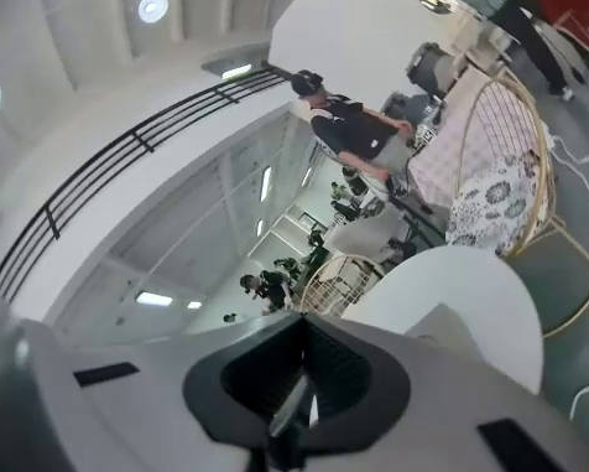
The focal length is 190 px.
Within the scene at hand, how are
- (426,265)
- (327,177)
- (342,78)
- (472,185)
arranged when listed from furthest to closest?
(327,177) → (342,78) → (472,185) → (426,265)

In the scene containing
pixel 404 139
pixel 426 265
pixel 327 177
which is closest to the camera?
pixel 426 265

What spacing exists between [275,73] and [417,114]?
3.229 metres

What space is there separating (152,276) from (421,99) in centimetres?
452.9

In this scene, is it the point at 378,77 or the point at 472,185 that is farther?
the point at 378,77

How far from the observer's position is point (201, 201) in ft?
9.419

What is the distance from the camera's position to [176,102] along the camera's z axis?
2.294 metres

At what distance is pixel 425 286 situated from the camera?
0.325m

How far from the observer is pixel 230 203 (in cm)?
373.9

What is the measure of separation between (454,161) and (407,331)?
37.83 inches

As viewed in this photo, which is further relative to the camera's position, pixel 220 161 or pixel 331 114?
pixel 220 161

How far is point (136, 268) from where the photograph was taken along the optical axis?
2056 millimetres

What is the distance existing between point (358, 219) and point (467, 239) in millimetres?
532

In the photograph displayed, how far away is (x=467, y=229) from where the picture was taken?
50.3 cm

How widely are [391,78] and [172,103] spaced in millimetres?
3409

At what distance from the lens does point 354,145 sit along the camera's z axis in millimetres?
1114

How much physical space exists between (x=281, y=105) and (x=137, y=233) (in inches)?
105.61

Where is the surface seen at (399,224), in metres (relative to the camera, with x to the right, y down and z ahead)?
(0.597, -0.058, 0.977)

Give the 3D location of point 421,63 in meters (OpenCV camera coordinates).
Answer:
(1.424, -1.944, 1.354)

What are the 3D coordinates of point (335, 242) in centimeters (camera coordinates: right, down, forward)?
(23.3, 3.6, 103.7)

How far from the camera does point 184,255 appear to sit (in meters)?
3.490

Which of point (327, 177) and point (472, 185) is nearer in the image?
point (472, 185)

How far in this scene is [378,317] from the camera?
414 millimetres
